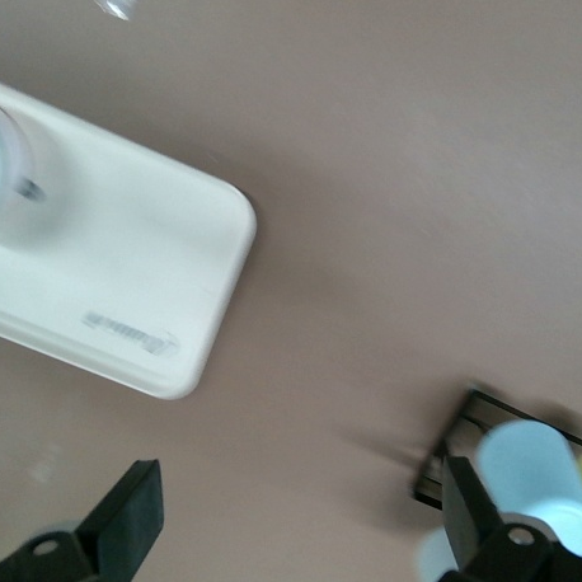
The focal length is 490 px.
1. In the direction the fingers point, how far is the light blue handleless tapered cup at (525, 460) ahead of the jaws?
20.8 centimetres
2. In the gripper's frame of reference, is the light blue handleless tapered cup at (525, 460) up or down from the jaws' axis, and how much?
9.4 centimetres down
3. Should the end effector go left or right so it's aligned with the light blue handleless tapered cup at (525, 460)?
right
